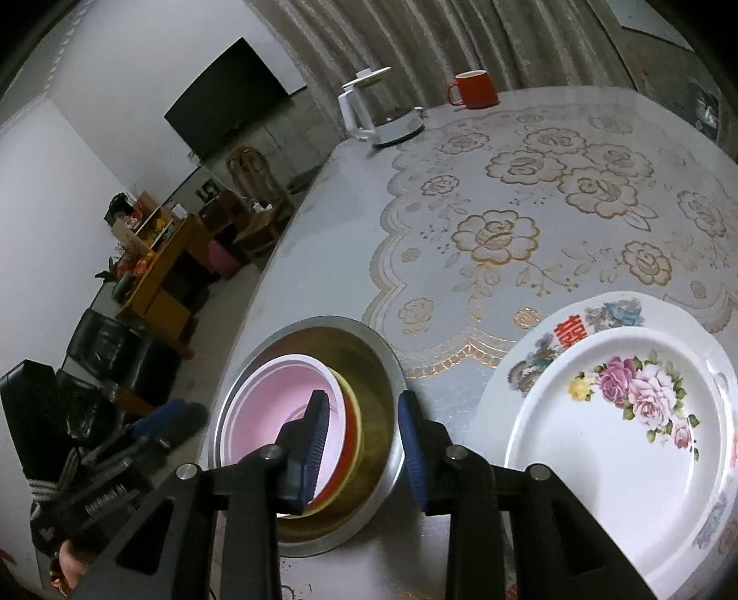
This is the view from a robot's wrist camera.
What is the distance between the camera and the spot at (288, 543)?
=> Looks like 127 millimeters.
Find the depth of the spot at (258, 215).
=> Approximately 2037 millimeters.
Between the spot at (214, 258) and the spot at (380, 556), what's closest to the camera?
=> Should be the spot at (380, 556).
